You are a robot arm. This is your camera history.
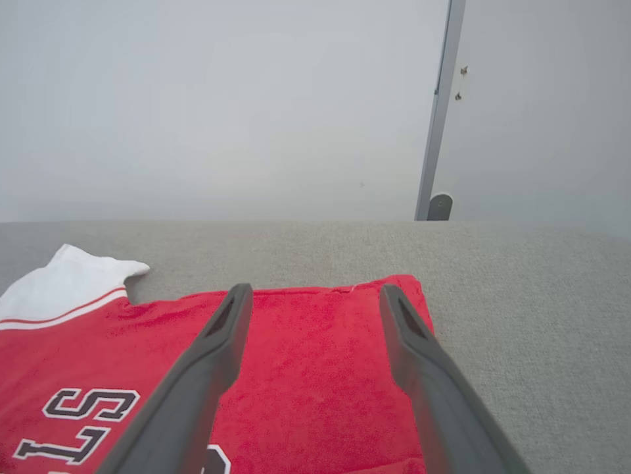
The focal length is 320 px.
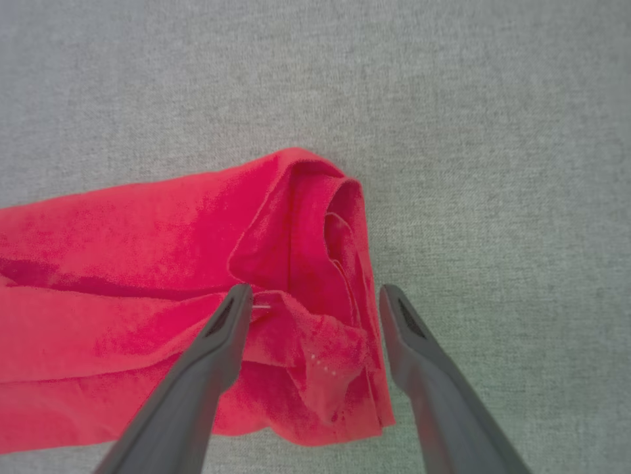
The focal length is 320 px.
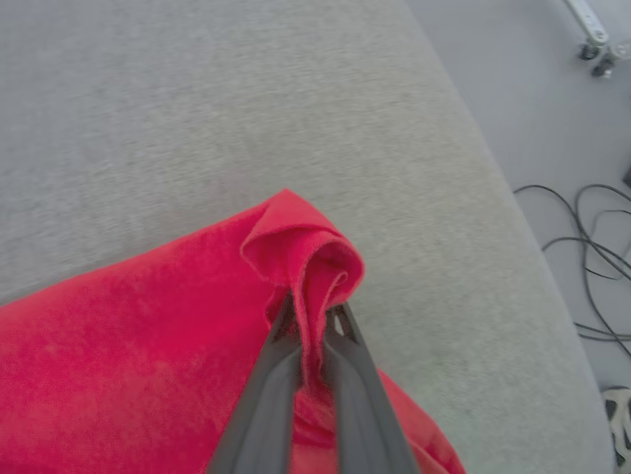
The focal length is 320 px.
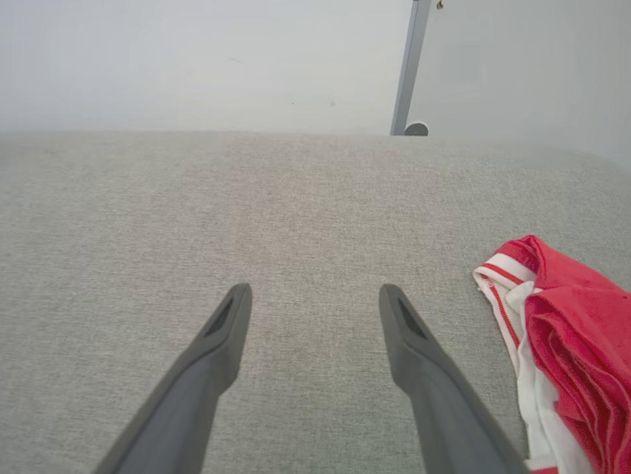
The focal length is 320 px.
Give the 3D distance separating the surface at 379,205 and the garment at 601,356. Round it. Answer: 0.17 meters
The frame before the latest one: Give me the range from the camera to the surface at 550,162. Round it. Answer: 0.61 meters
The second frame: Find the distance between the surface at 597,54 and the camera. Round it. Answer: 0.14 meters
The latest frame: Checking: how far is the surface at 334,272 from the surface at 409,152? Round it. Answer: 0.18 meters
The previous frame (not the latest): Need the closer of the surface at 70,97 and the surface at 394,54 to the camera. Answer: the surface at 70,97
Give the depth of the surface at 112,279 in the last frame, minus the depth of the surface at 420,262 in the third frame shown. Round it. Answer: 0.03 meters
